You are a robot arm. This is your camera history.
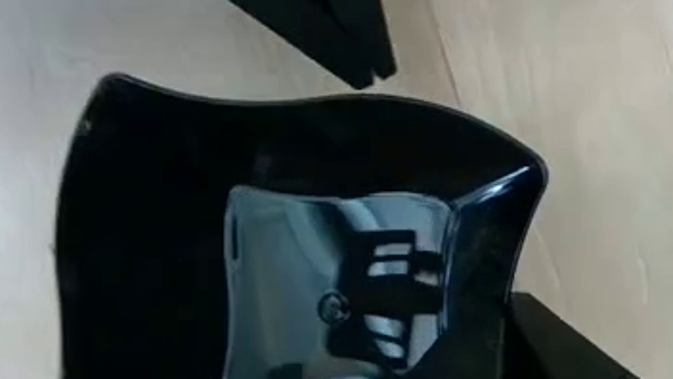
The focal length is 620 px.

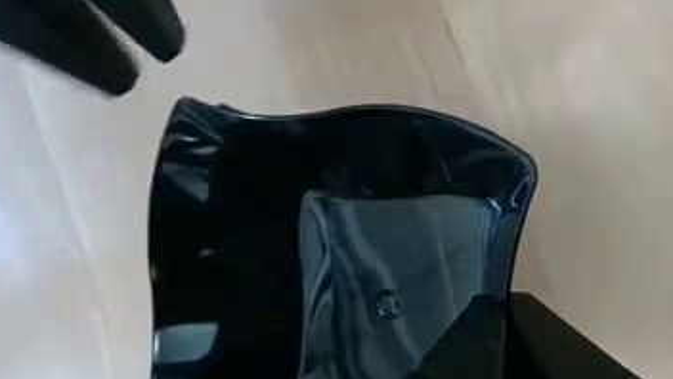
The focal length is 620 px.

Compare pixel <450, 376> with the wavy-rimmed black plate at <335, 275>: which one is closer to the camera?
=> pixel <450, 376>
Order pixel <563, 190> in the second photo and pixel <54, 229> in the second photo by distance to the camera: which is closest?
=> pixel <563, 190> in the second photo
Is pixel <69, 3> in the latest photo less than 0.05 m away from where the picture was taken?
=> Nope.
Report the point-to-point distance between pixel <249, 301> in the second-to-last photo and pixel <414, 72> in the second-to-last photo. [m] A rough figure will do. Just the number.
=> 0.06
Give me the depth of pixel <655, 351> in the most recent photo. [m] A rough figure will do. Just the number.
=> 0.13
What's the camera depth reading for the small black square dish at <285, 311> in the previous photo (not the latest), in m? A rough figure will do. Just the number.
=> 0.14
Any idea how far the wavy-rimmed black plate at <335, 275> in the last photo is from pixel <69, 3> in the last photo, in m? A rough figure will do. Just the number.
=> 0.06
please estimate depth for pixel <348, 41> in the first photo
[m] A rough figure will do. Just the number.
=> 0.11
